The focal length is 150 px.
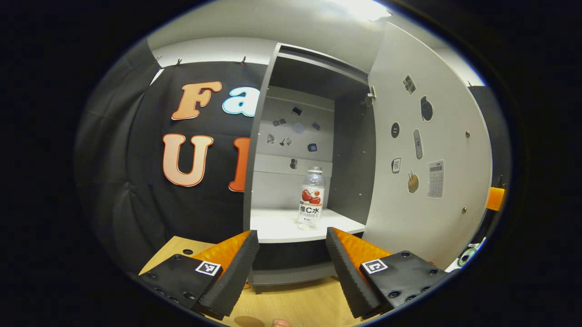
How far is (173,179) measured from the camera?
2.083ft

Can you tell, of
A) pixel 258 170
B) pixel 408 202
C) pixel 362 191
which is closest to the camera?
pixel 408 202

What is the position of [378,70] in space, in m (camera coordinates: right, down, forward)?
(0.321, -0.397, 0.337)

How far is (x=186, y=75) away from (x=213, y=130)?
0.625m

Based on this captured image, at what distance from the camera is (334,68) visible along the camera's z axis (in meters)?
0.384

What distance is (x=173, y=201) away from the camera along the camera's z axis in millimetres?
629

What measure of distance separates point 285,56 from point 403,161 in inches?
19.26

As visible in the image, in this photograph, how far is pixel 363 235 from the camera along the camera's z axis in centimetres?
38.0

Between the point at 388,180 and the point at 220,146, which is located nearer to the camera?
the point at 388,180

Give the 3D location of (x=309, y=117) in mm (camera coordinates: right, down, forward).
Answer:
(97, -269, 668)

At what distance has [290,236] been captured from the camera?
0.336 metres

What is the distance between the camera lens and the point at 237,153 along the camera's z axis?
29.20 inches

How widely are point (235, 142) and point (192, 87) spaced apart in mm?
576

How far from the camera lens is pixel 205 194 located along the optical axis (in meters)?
0.687

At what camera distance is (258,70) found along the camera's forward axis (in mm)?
787

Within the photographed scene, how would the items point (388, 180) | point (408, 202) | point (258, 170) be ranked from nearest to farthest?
point (408, 202), point (388, 180), point (258, 170)

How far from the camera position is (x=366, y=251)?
8.7 centimetres

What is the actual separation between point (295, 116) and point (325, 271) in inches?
29.76

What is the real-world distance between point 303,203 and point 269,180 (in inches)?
10.41

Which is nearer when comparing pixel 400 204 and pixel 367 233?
pixel 400 204

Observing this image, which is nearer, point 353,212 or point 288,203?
point 353,212

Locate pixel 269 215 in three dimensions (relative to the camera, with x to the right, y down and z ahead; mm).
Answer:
(-76, 204, 506)

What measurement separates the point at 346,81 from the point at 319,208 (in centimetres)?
52.5
